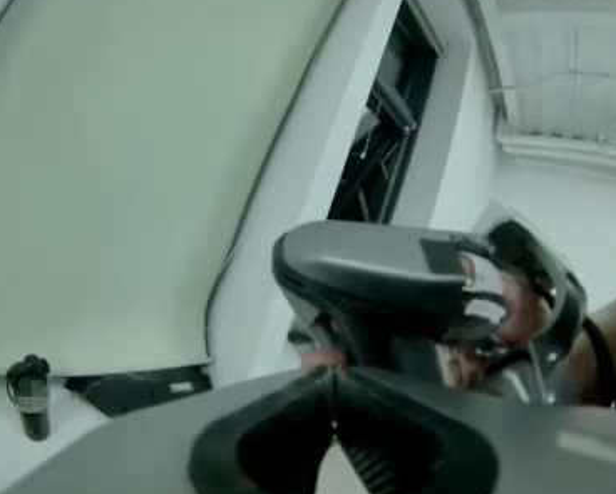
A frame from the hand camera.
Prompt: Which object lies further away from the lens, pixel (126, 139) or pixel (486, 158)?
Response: Pixel (486, 158).

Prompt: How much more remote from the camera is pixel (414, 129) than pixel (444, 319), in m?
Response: 1.157 m.

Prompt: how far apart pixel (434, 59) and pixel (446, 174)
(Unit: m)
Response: 0.835 m.

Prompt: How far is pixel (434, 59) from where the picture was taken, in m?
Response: 1.251 m.

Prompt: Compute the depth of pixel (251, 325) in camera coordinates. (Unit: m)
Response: 0.647 m.

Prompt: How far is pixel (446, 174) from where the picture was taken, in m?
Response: 1.140 m.

